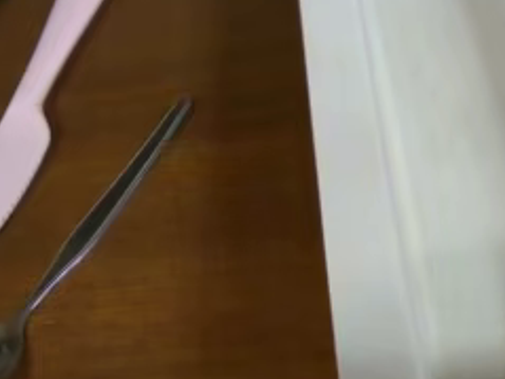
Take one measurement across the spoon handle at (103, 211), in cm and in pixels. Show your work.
Real size ~ 10.3 cm
Edges: (17, 327), (189, 98)
Size in pixels = sqrt((189 - 17)**2 + (327 - 98)**2) = 286 px
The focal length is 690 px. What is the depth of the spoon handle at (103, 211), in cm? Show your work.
Depth = focal length * real size / size in pixels = 690 * 10.3 / 286 = 24.8 cm
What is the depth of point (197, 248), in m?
0.225
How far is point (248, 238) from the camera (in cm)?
22.5
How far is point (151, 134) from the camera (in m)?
0.252
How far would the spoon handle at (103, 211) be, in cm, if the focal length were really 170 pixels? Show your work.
Depth = focal length * real size / size in pixels = 170 * 10.3 / 286 = 6.1 cm
